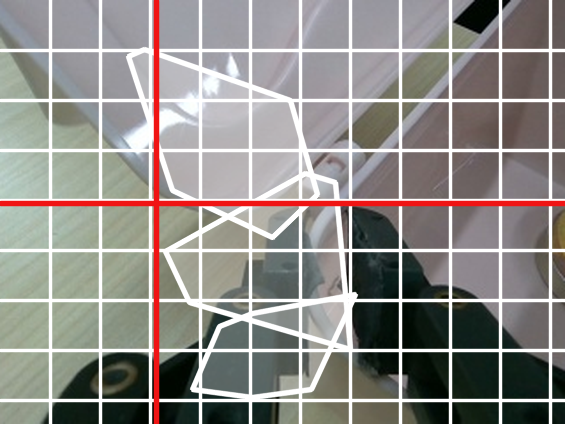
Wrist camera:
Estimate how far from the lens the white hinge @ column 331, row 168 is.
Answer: 3.8 in.
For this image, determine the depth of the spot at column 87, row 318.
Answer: 8.4 in.
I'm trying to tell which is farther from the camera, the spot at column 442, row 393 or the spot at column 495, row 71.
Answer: The spot at column 495, row 71.
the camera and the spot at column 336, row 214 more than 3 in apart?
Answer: Yep.
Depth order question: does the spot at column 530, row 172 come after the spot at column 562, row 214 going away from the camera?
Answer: Yep.
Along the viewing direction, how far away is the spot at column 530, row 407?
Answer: 1.8 in.
